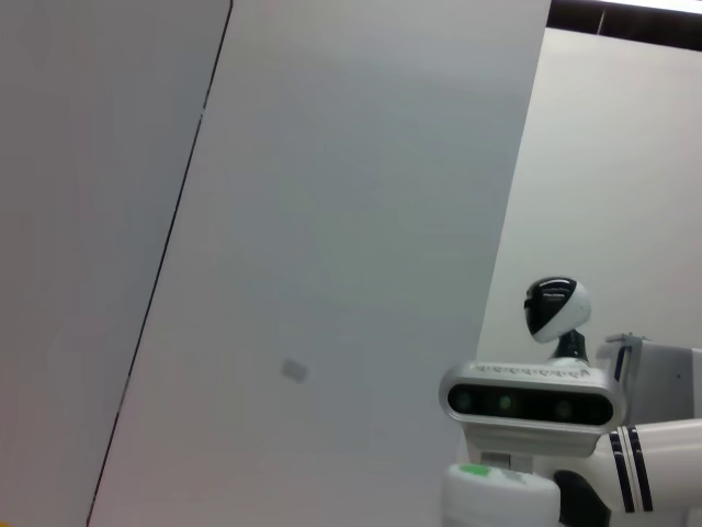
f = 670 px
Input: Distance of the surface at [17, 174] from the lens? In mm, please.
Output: Close to 548 millimeters.
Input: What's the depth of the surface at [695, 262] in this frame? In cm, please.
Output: That's 250.9 centimeters.
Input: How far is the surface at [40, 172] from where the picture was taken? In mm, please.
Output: I'd say 573 millimeters.
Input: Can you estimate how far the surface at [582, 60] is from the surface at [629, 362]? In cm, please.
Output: roughly 130.4 centimeters
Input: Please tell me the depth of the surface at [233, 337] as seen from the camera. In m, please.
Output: I'd say 0.809 meters.
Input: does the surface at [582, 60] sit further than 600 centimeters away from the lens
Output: No.
